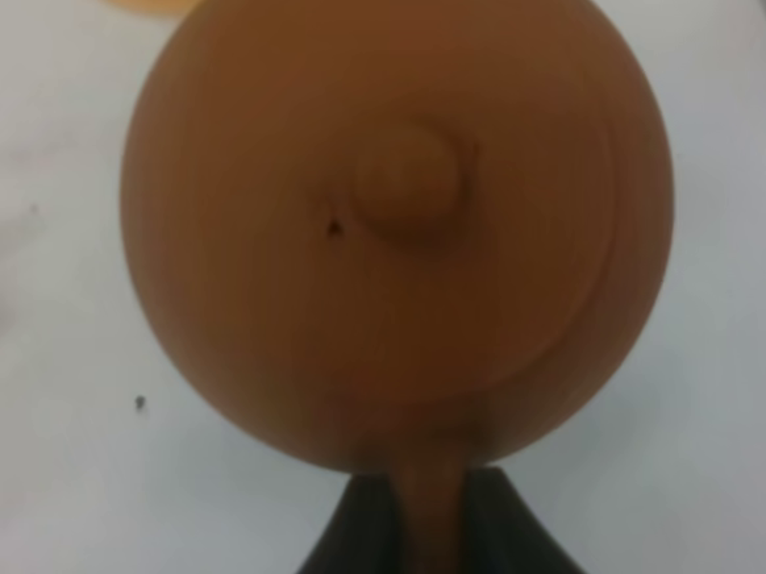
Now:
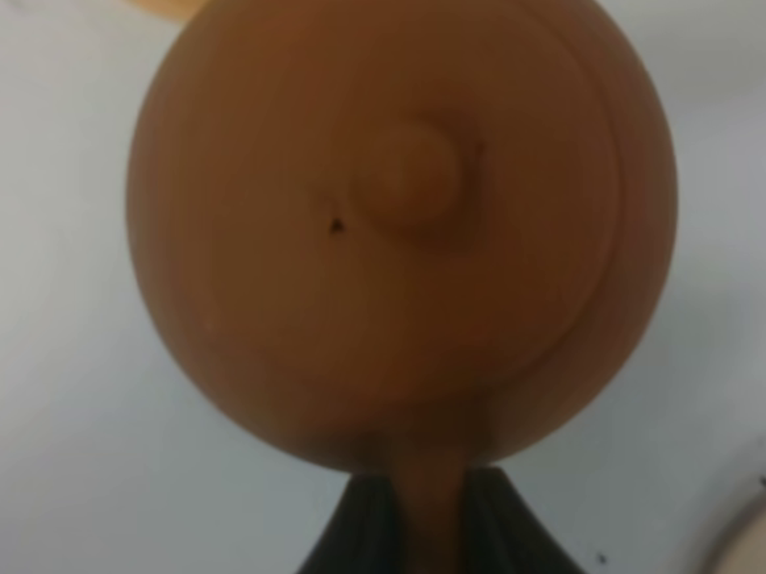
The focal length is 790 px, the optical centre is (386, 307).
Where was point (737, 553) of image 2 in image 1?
out of view
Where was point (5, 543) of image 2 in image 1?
out of view
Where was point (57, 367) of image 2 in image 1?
out of view
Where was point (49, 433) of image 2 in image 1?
out of view
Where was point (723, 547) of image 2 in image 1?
out of view
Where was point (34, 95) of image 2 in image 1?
out of view
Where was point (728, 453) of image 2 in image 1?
out of view
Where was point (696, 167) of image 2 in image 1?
hidden
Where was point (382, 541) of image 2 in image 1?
on the gripper
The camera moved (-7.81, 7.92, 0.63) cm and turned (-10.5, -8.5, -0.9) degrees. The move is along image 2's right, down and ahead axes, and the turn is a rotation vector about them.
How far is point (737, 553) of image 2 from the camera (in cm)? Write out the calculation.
In image 1: out of view, so can't triangulate
Estimated depth ≈ 28.7 cm
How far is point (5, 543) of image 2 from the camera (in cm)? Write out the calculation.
In image 1: out of view, so can't triangulate
Estimated depth ≈ 24.5 cm
